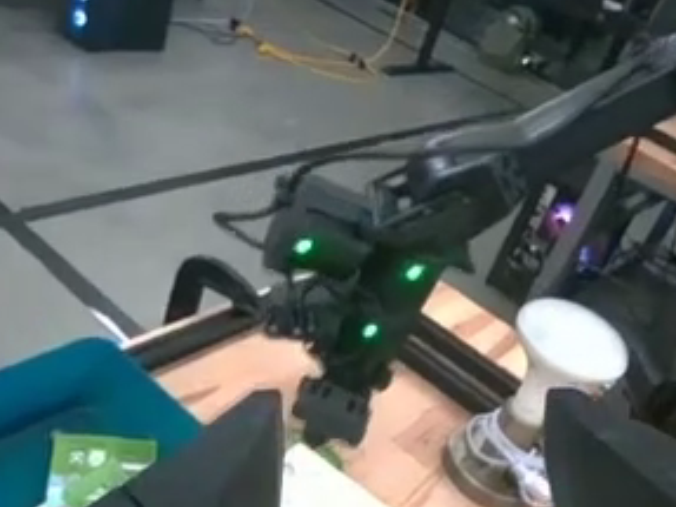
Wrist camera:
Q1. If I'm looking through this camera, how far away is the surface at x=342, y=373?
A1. 59 centimeters

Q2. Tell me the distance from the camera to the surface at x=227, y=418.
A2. 9 centimeters

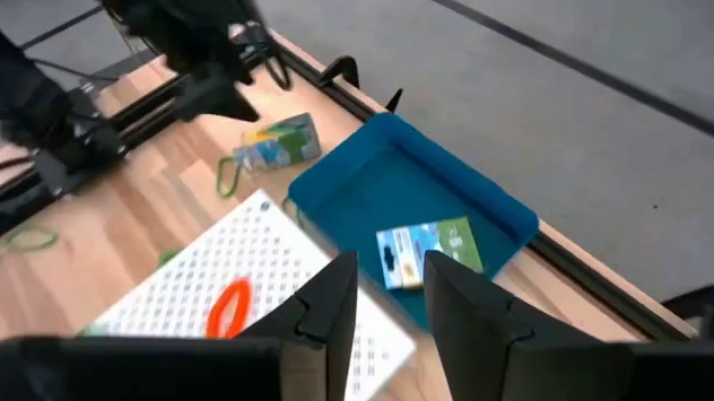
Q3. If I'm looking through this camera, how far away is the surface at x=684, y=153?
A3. 151 centimeters

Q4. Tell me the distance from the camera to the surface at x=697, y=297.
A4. 42 centimeters

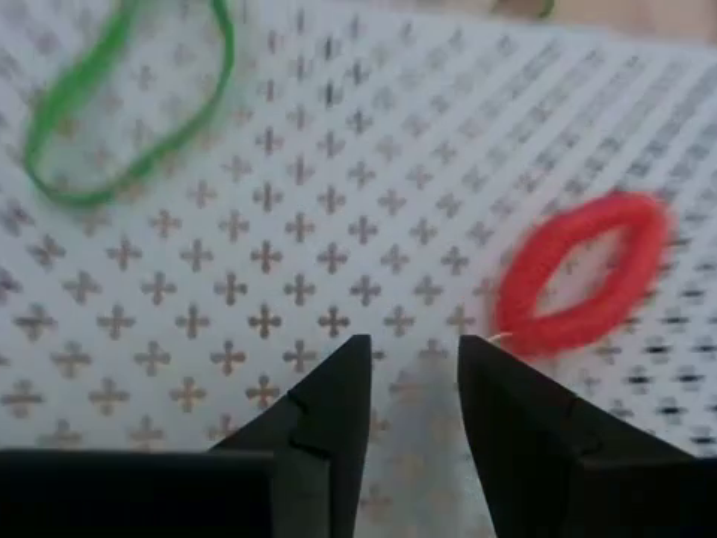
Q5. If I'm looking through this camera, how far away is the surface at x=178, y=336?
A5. 11 centimeters

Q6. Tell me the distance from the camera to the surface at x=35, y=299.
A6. 11 centimeters

